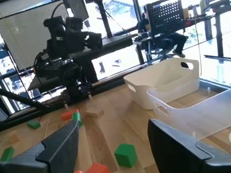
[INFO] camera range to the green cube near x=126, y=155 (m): 0.315
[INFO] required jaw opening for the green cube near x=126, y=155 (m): 0.046
